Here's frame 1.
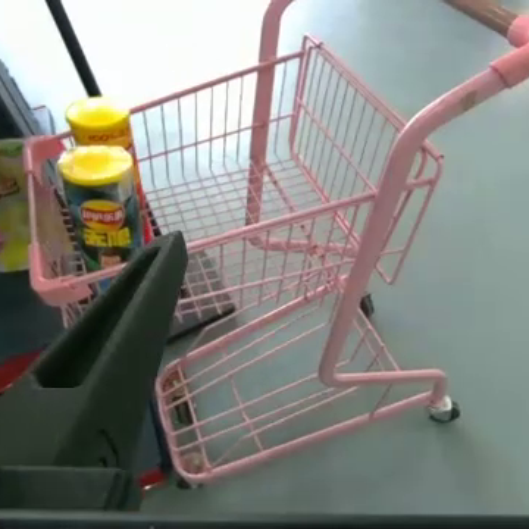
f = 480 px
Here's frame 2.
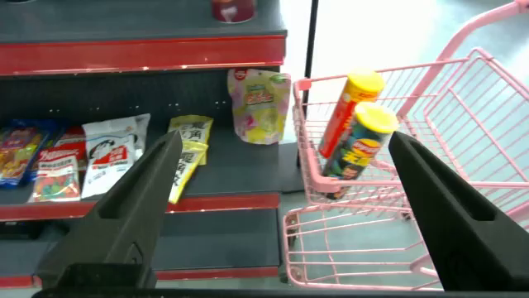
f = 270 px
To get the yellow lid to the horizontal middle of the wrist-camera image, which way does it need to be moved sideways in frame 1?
right
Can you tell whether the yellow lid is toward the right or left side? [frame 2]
right
